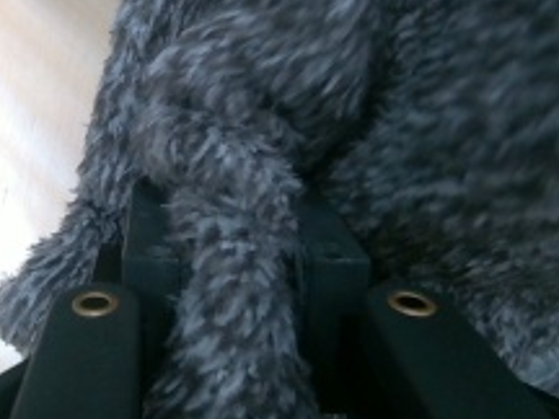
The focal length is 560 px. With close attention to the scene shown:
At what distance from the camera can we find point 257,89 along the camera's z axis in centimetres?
8.8

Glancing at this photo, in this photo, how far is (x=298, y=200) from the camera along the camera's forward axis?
0.297 feet

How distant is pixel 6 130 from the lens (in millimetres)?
142

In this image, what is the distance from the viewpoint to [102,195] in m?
0.103

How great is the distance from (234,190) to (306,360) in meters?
0.026

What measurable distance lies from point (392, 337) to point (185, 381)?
25 mm

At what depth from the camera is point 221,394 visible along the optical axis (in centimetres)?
6.8

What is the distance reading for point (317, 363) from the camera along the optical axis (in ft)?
0.267

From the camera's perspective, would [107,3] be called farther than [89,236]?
Yes

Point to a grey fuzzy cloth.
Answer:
(399,102)

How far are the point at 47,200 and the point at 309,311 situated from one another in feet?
0.290

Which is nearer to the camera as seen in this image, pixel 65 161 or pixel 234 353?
pixel 234 353

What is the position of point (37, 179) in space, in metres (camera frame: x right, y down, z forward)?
(-0.064, -0.008, 0.140)

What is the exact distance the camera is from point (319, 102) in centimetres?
8.8

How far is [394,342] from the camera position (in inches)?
2.69

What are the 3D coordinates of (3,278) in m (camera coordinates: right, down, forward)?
(-0.069, 0.018, 0.133)

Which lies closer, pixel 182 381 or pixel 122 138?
pixel 182 381
